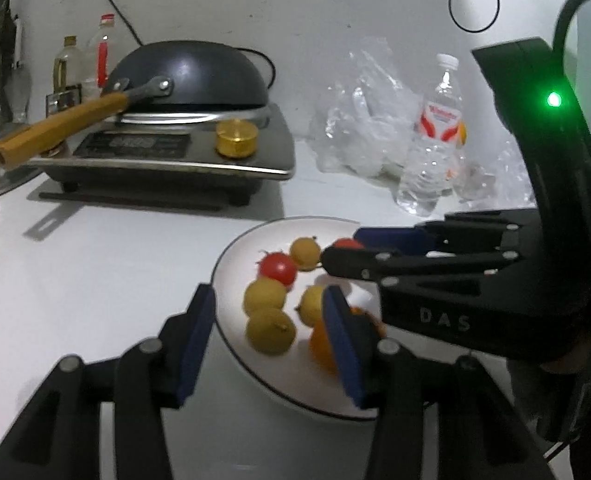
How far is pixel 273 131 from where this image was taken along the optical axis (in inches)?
12.09

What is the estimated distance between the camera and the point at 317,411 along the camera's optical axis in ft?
0.341

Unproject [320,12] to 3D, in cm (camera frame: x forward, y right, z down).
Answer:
(49.5, 7.3, -51.5)

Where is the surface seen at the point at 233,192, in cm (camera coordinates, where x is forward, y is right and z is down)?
(29.8, -6.6, -5.2)

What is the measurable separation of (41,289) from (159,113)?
0.231m

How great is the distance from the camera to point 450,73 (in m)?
0.286

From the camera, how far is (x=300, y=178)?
418mm

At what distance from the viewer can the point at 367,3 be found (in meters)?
0.481

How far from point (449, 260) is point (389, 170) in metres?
0.382

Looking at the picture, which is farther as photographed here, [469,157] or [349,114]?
[469,157]

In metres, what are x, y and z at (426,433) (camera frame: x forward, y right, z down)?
(0.123, 0.078, 0.112)

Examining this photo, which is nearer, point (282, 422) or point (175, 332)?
point (175, 332)

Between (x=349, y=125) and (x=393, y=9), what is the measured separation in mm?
414

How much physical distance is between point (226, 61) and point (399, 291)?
40.8cm

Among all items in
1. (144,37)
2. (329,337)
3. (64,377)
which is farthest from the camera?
(144,37)

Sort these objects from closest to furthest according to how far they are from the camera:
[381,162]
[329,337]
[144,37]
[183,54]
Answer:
[329,337] < [183,54] < [381,162] < [144,37]

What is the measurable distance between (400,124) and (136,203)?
1.214 feet

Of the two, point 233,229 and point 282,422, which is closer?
point 282,422

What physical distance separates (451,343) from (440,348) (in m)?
0.102

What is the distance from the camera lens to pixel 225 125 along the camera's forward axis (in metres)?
0.232

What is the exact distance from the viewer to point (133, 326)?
153 mm

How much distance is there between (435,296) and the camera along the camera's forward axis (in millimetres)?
85

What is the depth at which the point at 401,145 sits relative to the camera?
392mm
